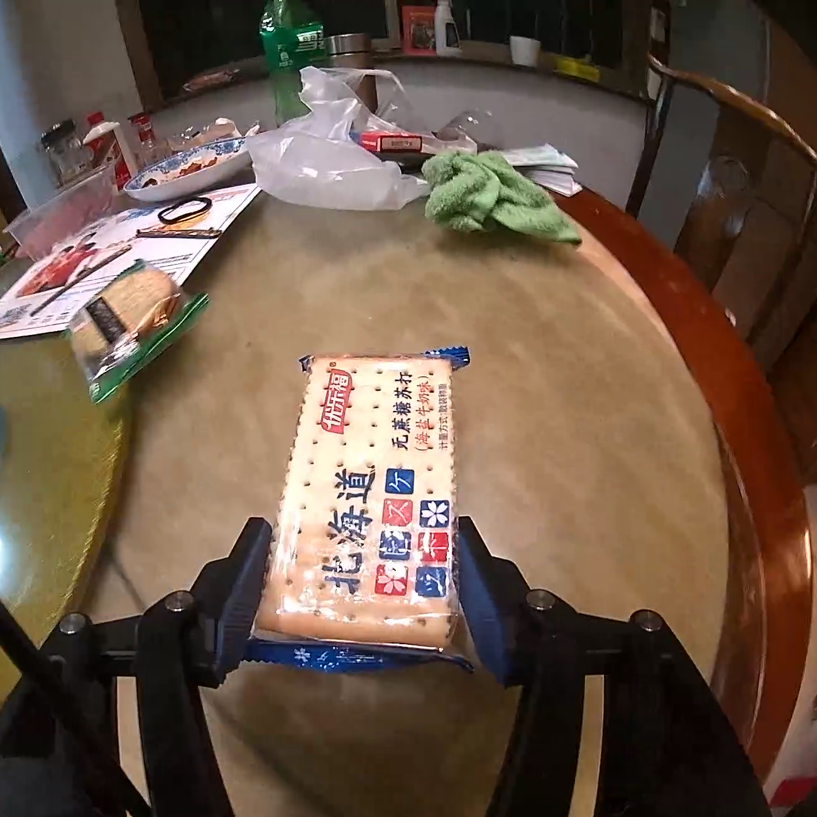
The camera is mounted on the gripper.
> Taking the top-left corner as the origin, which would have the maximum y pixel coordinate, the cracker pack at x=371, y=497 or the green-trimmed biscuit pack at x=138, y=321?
the cracker pack
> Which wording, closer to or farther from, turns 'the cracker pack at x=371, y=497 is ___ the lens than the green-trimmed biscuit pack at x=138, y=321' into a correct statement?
closer to
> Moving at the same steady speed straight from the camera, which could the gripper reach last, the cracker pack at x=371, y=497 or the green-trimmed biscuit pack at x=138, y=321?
the green-trimmed biscuit pack
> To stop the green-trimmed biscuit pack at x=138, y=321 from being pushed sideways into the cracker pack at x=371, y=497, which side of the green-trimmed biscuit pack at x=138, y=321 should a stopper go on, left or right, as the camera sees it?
right
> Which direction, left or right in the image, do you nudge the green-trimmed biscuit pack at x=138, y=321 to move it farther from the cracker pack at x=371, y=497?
left
